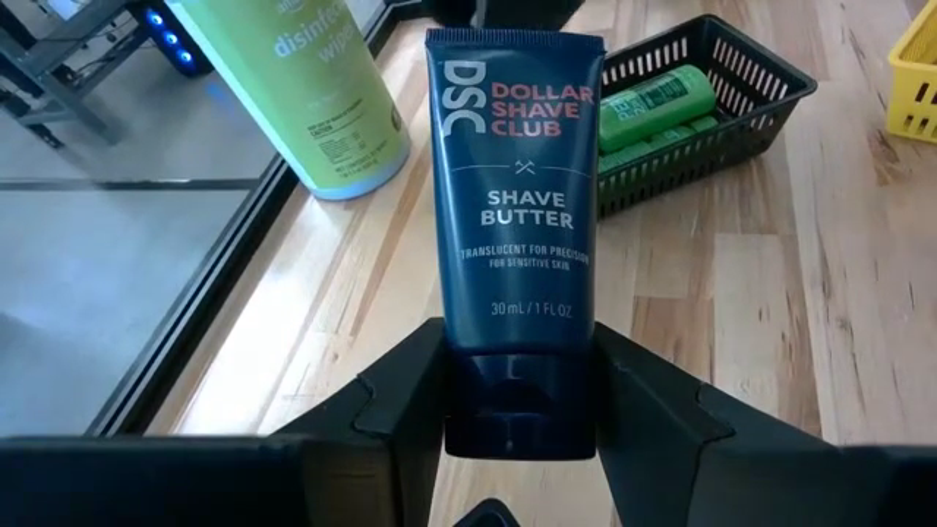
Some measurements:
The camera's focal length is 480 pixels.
Input: To touch the bottle at (284, 49) and then the navy shave butter tube, should the gripper travel to the left or right?
Output: Right.
Input: Suppose the black basket at (759, 85) gets flicked horizontally so it crosses the whole picture before leaving. Does it go right or left?
Output: Left.
Input: Would turning the camera left swing it away from or toward the bottle at (284, 49)?
Output: Toward.
Input: If a sensor reports each object's distance from the lens in meters, which reading would be higher, the navy shave butter tube or the bottle at (284, 49)?
Output: The bottle.
